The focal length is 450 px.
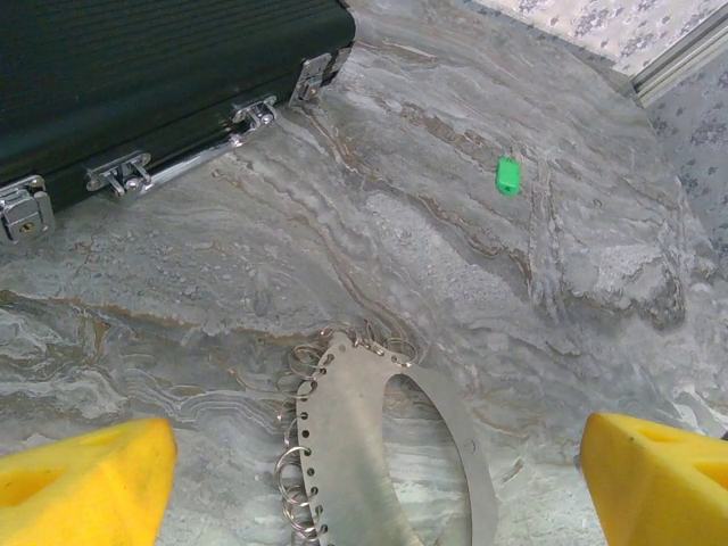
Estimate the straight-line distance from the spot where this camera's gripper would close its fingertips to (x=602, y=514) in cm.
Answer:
4.7

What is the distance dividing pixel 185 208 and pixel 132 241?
0.122ft

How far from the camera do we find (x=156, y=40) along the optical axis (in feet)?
0.736

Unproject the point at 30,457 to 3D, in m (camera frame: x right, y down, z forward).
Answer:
(-0.057, 0.031, 0.074)

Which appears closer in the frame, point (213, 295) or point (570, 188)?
point (213, 295)

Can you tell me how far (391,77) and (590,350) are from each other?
0.308 m

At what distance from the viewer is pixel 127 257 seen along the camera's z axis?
242mm

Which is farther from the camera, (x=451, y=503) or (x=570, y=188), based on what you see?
(x=570, y=188)

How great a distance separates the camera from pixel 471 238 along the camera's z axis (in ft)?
1.244

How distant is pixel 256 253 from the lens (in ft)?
0.918

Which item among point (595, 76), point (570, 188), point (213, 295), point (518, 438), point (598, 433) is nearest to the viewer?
point (598, 433)

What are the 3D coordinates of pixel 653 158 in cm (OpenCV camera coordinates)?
(40.4, -16.4, 62.8)

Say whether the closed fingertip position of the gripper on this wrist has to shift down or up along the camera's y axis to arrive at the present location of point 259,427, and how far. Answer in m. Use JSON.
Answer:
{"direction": "down", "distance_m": 0.048}

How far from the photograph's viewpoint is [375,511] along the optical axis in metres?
0.250

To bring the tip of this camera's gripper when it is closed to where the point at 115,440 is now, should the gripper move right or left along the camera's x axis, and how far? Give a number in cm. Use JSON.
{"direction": "left", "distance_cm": 4.7}

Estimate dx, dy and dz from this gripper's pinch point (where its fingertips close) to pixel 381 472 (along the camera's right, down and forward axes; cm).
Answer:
(0.6, 8.2, 16.8)

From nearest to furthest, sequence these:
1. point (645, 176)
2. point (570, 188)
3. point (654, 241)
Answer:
point (570, 188) → point (654, 241) → point (645, 176)

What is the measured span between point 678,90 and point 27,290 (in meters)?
0.910

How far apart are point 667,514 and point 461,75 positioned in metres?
0.480

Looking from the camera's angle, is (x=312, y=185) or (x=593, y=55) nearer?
(x=312, y=185)

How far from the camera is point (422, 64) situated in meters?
0.448

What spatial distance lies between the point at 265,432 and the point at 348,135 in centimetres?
23.3

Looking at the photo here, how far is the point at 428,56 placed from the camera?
460 millimetres

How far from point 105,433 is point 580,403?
14.36 inches

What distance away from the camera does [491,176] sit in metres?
0.427

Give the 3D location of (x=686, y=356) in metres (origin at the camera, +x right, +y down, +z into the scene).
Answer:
(0.333, 0.087, 0.464)

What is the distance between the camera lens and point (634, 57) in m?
0.715
